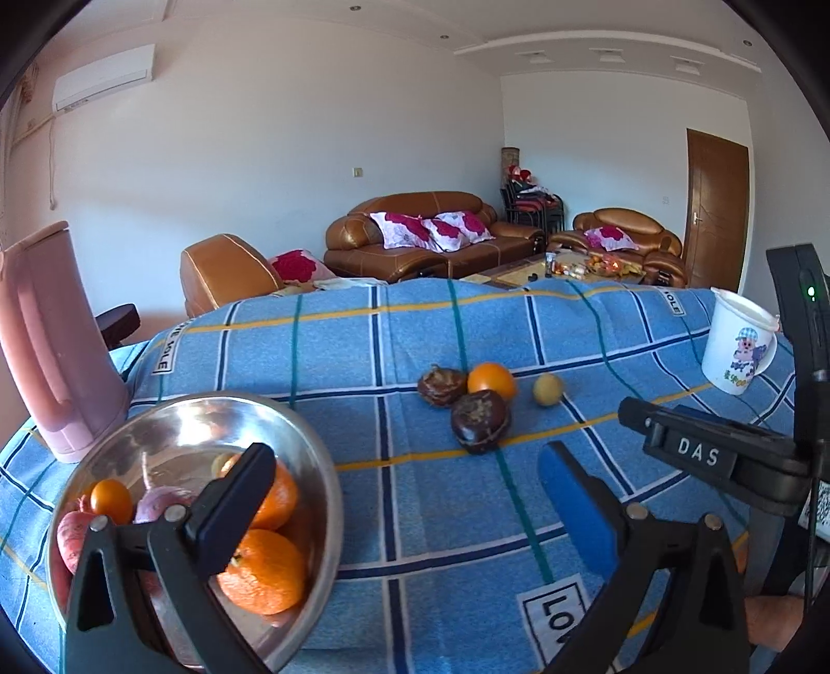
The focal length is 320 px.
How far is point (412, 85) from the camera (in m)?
2.435
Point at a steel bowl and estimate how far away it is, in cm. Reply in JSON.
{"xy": [182, 434], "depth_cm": 21.0}
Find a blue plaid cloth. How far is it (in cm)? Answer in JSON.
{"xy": [451, 534], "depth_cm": 15.6}
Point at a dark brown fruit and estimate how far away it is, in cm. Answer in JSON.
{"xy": [480, 420], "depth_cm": 20.6}
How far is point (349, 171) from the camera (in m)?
2.417
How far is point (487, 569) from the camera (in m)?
0.134
